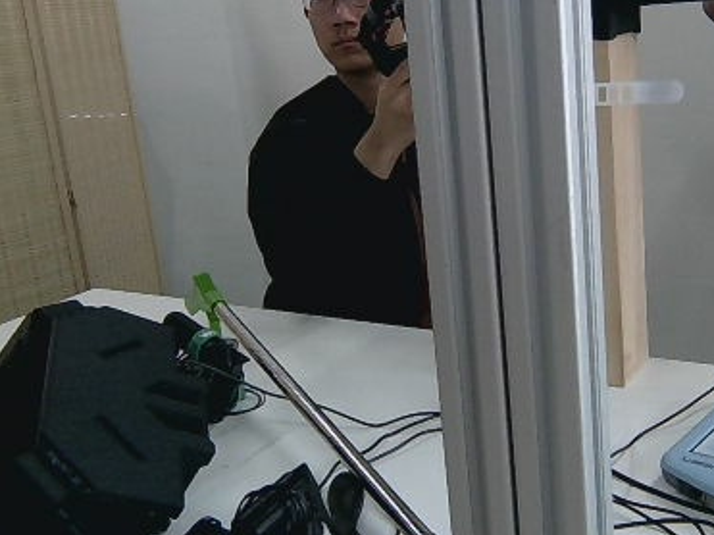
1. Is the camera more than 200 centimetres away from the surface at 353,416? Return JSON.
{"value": false}
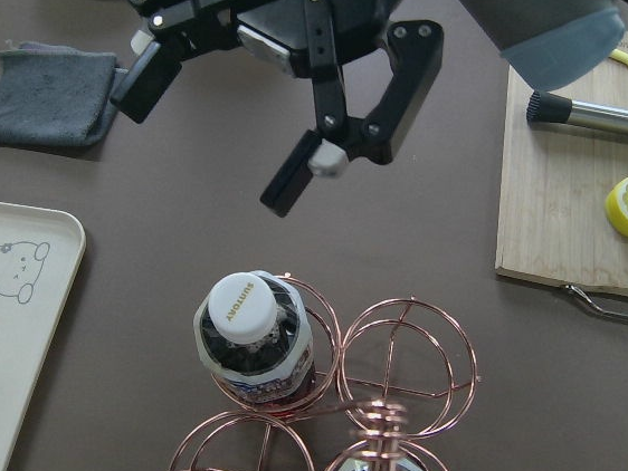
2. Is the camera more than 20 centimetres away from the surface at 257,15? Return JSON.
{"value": true}
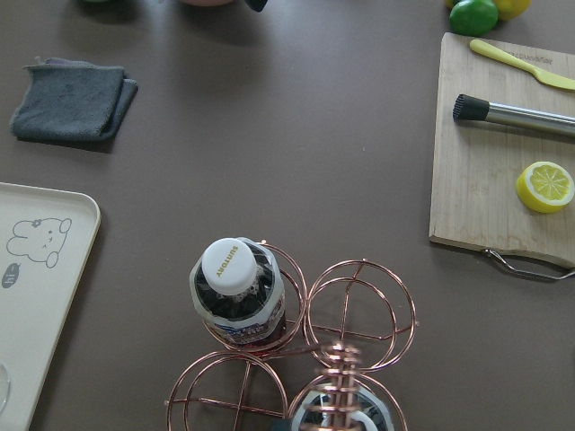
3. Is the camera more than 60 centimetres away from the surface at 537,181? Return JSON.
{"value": false}
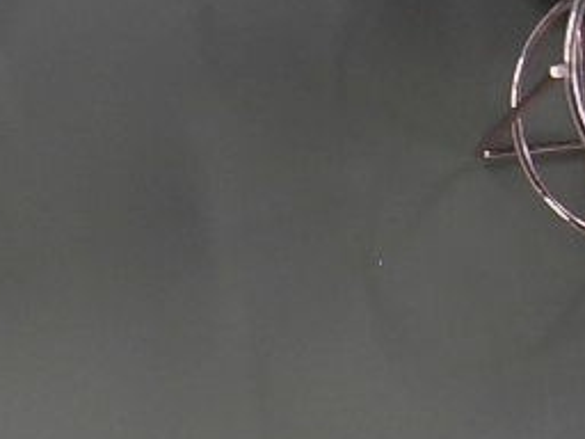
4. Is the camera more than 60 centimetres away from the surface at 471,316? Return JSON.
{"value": false}
